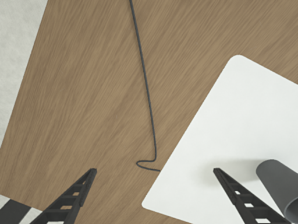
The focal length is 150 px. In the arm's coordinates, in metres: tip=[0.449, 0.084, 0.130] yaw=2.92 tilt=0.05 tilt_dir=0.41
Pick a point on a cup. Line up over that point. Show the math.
Cup: pixel (280, 187)
Spot straight below the gripper: (153, 104)
Offset right in the image ≈ 0.241 m
Offset up in the image ≈ -0.131 m
Image right, in the arm's axes = (cos(yaw), sin(yaw)) = (cos(2.92), sin(2.92)) = (-0.976, 0.220)
Image up, in the arm's axes = (-sin(yaw), cos(yaw)) = (-0.220, -0.976)
Move = offset right × image right + offset up × image up = 0.241 × (-0.976, 0.220) + (-0.131) × (-0.220, -0.976) = (-0.206, 0.181) m
New position = tip + move = (0.449, 0.084) + (-0.206, 0.181) = (0.243, 0.265) m
Distance to move = √((-0.206)² + 0.181²) = 0.274 m
Lined up already (within 0.02 m)? 0.274 ≥ 0.02, so no
